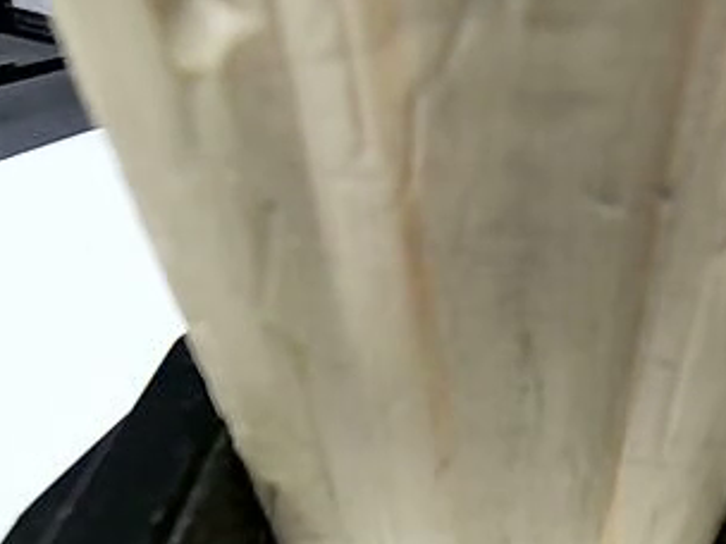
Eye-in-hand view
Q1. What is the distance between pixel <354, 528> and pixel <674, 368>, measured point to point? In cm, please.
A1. 3.2

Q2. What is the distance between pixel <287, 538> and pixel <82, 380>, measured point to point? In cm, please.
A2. 33.2

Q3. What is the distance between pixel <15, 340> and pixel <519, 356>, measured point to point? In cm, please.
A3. 39.3

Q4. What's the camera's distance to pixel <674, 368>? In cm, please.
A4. 5.0

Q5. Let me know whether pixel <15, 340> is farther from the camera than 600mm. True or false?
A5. false

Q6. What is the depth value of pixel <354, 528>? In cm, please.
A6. 6.6

